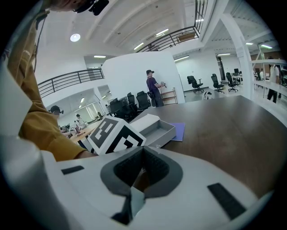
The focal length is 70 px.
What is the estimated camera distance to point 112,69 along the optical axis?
313.0 cm

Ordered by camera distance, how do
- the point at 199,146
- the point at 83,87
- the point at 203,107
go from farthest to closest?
1. the point at 83,87
2. the point at 203,107
3. the point at 199,146

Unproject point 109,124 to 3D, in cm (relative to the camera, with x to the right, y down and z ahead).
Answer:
(-5.7, 1.8, 10.8)

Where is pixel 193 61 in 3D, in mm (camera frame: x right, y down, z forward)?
(3307, -3445, 3170)

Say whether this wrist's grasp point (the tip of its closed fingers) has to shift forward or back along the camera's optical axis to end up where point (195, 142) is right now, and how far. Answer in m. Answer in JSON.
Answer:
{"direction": "forward", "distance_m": 0.122}

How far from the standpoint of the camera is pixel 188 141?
0.835ft

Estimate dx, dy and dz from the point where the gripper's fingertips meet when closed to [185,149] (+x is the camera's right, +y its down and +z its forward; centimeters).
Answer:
(17.5, 9.1, 11.6)

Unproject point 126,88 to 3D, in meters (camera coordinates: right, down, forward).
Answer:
(-0.839, -1.288, 3.214)

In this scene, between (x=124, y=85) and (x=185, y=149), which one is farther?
(x=124, y=85)

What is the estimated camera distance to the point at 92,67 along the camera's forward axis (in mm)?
3703

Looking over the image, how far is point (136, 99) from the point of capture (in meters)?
3.172

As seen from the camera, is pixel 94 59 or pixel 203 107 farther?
pixel 94 59

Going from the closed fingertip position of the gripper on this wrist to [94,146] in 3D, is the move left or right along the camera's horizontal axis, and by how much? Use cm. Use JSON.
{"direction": "left", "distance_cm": 6.9}

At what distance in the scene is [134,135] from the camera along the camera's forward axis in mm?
113

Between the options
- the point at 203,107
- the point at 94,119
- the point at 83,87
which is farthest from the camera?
the point at 94,119

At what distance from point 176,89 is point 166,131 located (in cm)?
243.7

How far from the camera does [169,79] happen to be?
7.490 feet

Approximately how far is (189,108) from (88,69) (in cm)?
540.3

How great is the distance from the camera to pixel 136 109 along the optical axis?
282.9 centimetres

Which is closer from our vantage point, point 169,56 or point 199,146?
point 199,146

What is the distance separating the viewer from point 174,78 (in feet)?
7.156

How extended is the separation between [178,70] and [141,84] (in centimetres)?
330.8

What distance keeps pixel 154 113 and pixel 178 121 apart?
33.7cm

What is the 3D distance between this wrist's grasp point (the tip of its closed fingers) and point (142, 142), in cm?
1.9

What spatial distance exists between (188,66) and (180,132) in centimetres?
539.1

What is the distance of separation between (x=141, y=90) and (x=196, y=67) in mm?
4102

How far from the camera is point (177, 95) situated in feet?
7.764
